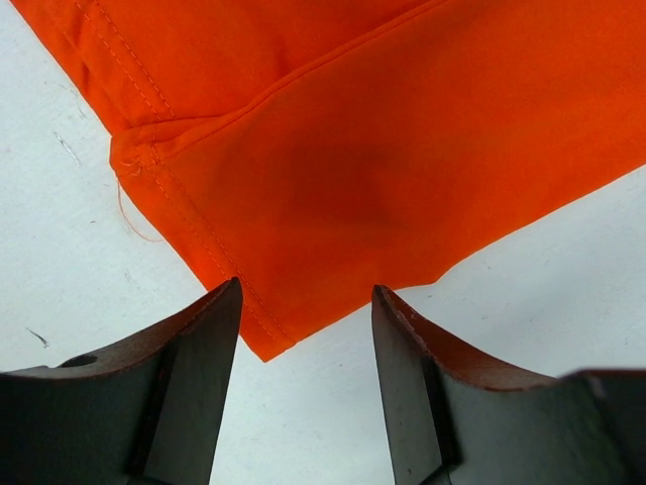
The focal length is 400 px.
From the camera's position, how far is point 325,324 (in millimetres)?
204

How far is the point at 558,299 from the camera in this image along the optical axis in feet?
0.723

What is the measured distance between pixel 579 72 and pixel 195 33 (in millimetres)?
162

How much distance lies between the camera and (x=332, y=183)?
0.177 m

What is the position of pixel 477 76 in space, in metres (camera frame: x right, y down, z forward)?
(0.066, -0.071, 0.165)

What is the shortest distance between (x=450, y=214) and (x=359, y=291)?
0.058 m

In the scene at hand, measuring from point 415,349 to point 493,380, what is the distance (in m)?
0.024

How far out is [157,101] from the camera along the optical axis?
16.3 centimetres

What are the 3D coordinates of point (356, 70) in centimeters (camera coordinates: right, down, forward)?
(1.4, -7.1, 16.0)

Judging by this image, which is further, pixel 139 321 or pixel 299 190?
pixel 139 321

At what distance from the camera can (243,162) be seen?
16.5cm

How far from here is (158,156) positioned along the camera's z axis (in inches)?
6.14

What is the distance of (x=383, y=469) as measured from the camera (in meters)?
0.267

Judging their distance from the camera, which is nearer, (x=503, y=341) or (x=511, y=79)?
(x=511, y=79)

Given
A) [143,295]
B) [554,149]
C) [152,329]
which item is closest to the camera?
[152,329]

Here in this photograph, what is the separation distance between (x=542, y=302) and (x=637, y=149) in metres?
0.089

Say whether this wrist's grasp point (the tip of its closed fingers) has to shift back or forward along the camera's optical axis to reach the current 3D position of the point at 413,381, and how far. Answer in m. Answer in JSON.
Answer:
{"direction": "back", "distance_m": 0.066}

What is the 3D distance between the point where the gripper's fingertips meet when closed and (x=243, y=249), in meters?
0.049

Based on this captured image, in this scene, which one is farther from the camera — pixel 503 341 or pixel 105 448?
pixel 503 341

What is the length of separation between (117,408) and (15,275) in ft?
0.583

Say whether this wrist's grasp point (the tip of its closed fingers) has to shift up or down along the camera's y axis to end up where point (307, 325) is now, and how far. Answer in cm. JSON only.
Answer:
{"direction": "down", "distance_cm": 2.3}

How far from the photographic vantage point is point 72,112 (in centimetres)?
16.6

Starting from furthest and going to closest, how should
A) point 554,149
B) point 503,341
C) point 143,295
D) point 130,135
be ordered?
point 503,341
point 143,295
point 554,149
point 130,135

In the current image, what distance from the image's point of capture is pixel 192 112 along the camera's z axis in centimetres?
16.5

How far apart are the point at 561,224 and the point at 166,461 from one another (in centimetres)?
20.5

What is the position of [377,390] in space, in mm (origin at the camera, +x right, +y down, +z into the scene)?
(34, 88, 238)

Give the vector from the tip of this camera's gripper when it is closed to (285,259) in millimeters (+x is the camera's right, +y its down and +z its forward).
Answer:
(-11, -11, 39)
